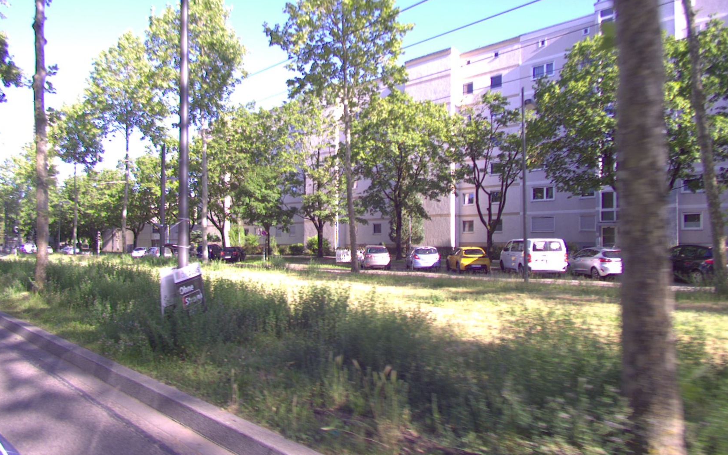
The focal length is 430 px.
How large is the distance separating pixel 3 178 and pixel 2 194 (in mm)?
2618

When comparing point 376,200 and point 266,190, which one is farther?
point 266,190

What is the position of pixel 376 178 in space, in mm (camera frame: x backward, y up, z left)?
(-38378, 4219, -1106)

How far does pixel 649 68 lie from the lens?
2.34 meters

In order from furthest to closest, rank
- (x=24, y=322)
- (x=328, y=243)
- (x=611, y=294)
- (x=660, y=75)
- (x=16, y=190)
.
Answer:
(x=16, y=190), (x=328, y=243), (x=611, y=294), (x=24, y=322), (x=660, y=75)

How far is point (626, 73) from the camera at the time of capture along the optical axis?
2545 mm

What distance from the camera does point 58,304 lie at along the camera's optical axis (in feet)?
27.0

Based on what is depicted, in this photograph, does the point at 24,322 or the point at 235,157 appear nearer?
the point at 24,322

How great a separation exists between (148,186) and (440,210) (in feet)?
117

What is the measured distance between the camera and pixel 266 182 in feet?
119

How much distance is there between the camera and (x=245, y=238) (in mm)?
65502

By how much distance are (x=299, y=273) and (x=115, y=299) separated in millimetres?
11037

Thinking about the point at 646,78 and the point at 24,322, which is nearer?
the point at 646,78

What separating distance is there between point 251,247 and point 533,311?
165 feet

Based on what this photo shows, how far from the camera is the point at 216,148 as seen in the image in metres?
39.8

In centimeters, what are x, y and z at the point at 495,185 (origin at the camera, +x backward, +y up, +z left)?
(-4269, 394, -1272)

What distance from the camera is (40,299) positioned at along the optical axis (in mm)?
8586

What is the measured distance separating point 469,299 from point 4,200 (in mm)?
73332

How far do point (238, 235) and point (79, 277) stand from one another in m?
53.8

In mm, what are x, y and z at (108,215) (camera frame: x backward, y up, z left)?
(-66121, 1887, 40188)

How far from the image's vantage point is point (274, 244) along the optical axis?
5525 cm

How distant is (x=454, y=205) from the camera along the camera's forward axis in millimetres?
44080

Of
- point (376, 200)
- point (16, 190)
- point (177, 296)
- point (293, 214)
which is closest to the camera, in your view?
point (177, 296)
